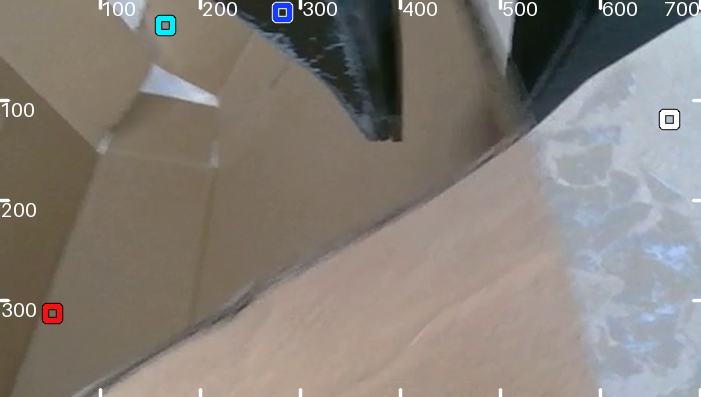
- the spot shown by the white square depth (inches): 12.8
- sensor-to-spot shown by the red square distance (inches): 10.6
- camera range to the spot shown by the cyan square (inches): 13.7
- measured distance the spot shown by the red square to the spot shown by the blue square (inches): 8.8
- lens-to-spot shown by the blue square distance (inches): 3.3
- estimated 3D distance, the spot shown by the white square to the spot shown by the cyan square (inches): 9.7
